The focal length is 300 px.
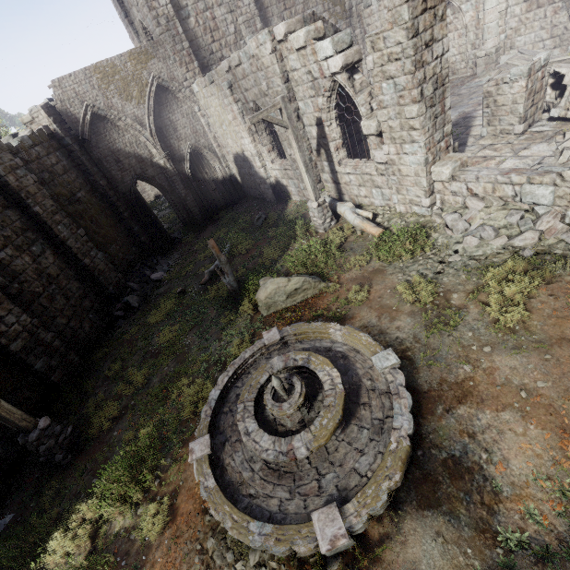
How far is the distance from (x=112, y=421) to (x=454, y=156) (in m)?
12.2

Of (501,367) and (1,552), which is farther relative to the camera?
(1,552)

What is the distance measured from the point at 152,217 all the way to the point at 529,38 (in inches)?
914

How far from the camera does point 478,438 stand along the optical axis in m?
4.42

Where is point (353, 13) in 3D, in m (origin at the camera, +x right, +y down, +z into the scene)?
(5.09, -20.14, 21.73)

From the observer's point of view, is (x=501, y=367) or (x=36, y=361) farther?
(x=36, y=361)

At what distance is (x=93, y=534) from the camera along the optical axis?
5766 mm

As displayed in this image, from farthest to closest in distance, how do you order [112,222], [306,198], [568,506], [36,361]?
[112,222] → [306,198] → [36,361] → [568,506]

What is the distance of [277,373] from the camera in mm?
6017

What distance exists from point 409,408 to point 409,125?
7.19m

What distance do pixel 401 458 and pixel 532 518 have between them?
4.93 ft

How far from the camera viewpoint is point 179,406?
24.6ft

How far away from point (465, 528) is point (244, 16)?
24.5 metres

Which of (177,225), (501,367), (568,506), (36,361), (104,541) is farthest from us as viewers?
(177,225)

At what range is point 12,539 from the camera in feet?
19.8

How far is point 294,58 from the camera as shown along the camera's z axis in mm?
10084

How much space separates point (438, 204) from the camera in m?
9.17

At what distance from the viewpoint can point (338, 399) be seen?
16.4ft

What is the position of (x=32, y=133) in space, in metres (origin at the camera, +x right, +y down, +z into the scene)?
(-11.45, -6.89, 13.21)

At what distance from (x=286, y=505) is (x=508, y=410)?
3.66m

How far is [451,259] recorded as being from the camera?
24.1 feet

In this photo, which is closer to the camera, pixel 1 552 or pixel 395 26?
pixel 1 552

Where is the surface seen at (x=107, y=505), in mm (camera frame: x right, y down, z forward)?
(-3424, 4254, 5696)
